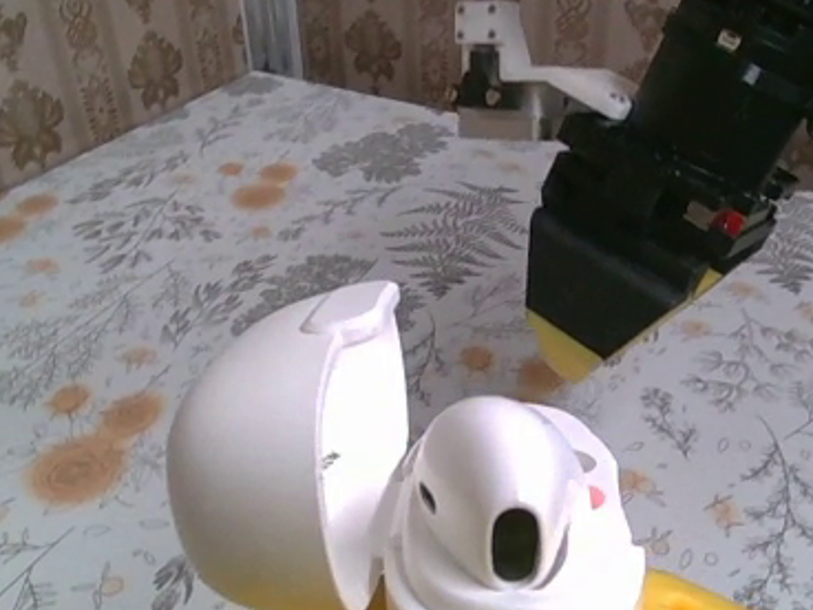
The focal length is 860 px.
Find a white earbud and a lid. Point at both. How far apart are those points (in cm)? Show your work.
White earbud: at (495, 474), depth ≈ 6.1 cm
Lid: at (290, 436), depth ≈ 5.9 cm
Gap in the image plane ≈ 1.4 cm
Depth gap = 6.1 - 5.9 = 0.2 cm
Distance = sqrt(gap in the image plane^2 + depth gap^2) = sqrt(1.4^2 + 0.2^2) = 1.4 cm
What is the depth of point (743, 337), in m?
0.517
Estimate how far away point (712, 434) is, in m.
0.449
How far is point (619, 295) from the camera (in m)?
0.293
